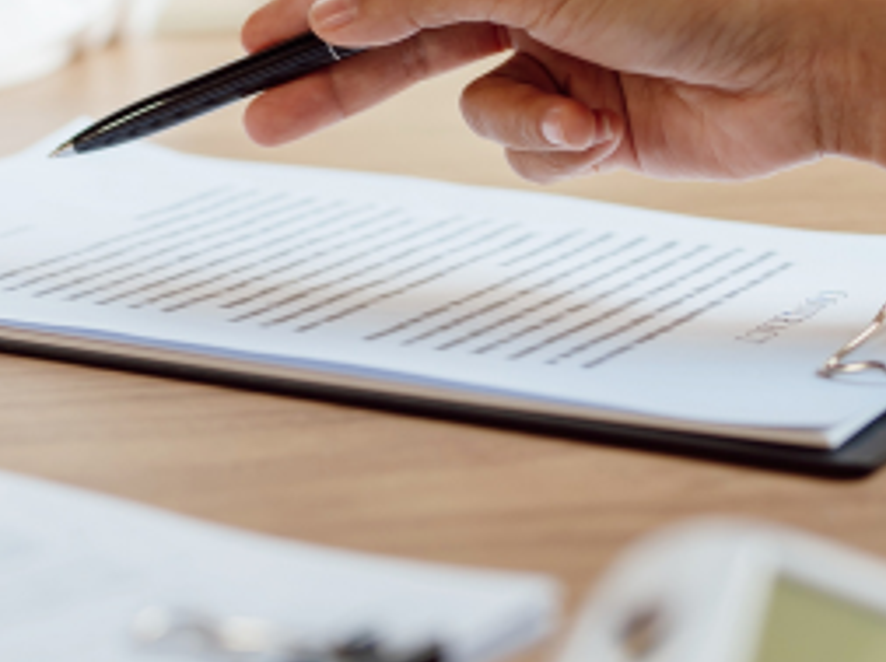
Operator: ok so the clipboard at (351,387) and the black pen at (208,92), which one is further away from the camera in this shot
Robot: The black pen.
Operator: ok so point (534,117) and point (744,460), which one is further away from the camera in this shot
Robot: Point (534,117).
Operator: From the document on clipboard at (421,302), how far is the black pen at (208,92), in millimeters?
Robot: 87 millimeters.
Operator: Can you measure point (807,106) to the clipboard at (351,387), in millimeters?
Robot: 142 millimeters.
